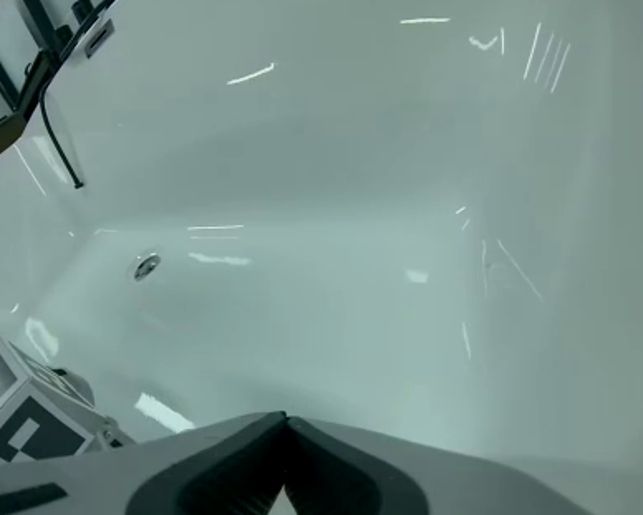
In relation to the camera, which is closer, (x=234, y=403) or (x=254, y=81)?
(x=234, y=403)

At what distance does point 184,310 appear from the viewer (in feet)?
1.135

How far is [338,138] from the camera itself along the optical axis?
12.51 inches

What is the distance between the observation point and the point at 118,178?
48.6cm

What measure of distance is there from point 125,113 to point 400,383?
0.630 meters

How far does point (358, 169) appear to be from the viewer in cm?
33.4

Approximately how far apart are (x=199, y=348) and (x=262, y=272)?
14.0 cm

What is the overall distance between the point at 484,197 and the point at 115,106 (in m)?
0.642

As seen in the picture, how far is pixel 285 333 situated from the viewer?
28.3cm

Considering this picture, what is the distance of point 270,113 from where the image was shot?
32.2 cm

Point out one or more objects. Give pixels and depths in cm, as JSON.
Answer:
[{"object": "small drain fitting", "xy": [149, 265], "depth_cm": 44.8}]

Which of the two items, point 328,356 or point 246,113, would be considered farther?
point 246,113

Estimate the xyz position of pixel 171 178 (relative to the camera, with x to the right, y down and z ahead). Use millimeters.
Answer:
(-289, -166, 441)

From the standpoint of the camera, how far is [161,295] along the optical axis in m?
0.382

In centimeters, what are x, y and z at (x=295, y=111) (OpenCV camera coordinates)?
(-3.0, -19.3, 31.3)

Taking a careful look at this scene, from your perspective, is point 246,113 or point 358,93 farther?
point 246,113

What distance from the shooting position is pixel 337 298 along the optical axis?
11.72 inches

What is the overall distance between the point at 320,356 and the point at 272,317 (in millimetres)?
84
